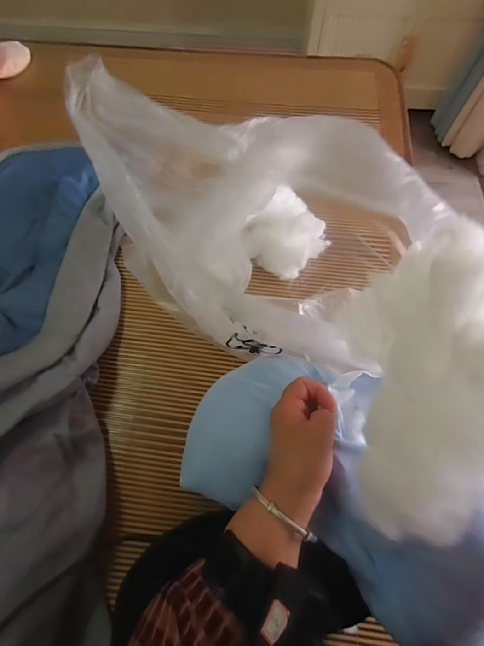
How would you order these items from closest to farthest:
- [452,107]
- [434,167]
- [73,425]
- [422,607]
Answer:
[422,607]
[73,425]
[452,107]
[434,167]

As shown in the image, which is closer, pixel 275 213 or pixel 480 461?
pixel 480 461

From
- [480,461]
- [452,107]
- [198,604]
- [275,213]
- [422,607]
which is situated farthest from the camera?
[452,107]

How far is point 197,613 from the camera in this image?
0.231 meters

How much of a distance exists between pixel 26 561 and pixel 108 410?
18.2 cm

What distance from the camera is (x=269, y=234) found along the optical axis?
472 mm

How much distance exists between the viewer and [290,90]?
0.687 metres

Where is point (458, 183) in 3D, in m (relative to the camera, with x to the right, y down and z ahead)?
(0.935, -0.605, 1.416)

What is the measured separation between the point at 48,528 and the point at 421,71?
5.812 feet

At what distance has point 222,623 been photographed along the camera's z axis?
0.227 meters

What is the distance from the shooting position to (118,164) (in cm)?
25.6

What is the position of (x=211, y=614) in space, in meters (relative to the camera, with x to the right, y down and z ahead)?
(-0.021, 0.205, 0.230)

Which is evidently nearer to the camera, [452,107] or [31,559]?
[31,559]

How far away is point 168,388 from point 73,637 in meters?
0.271

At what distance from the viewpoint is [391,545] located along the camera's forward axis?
321mm

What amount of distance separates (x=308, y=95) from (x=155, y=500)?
795 millimetres

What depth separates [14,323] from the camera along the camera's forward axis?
0.434m

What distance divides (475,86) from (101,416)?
1.639m

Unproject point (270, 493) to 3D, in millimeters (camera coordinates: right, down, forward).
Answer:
(23, 137, 263)

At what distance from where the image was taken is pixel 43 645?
31.0cm

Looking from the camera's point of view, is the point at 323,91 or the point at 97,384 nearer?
the point at 97,384

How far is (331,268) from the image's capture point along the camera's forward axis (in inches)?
20.47

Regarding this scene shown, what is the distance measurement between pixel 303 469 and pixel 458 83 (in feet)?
5.301
